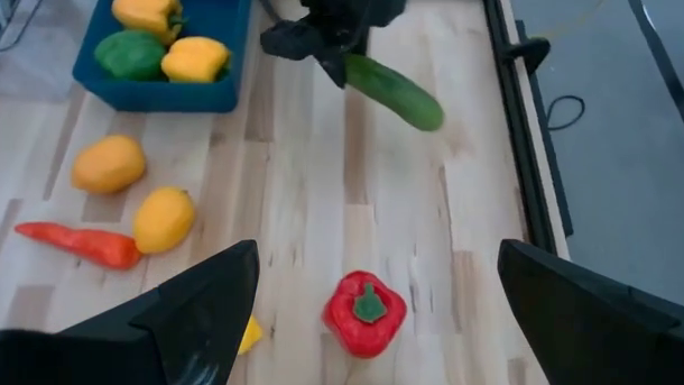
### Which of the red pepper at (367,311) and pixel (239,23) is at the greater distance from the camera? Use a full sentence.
Between the red pepper at (367,311) and pixel (239,23), the object deeper in the scene is pixel (239,23).

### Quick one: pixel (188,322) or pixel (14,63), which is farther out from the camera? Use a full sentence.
Of pixel (14,63) and pixel (188,322), the one farther from the camera is pixel (14,63).

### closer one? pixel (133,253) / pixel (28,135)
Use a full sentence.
For pixel (133,253) versus pixel (28,135), closer to the camera is pixel (133,253).

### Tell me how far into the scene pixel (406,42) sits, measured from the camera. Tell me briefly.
The scene depth at pixel (406,42) is 21.9 inches.

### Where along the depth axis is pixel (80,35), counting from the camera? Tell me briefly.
In camera coordinates, pixel (80,35) has a depth of 21.3 inches.

